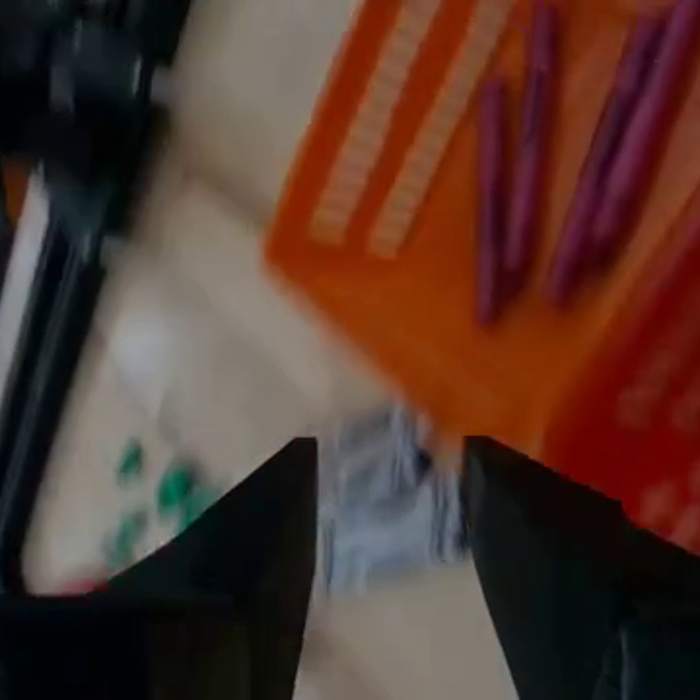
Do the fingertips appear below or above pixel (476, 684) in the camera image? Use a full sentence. In the camera image, the fingertips are above pixel (476, 684).
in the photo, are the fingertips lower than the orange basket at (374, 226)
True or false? True.
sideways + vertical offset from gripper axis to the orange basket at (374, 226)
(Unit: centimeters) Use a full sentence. The alignment correction needed for the orange basket at (374, 226) in the gripper's frame is 0.1 centimeters to the left and 2.4 centimeters up.
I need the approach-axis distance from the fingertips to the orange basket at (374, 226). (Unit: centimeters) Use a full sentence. Moving straight along its axis, the tool tip reaches the level of the orange basket at (374, 226) after 11.8 centimeters.
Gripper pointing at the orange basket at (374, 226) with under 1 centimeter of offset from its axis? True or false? False
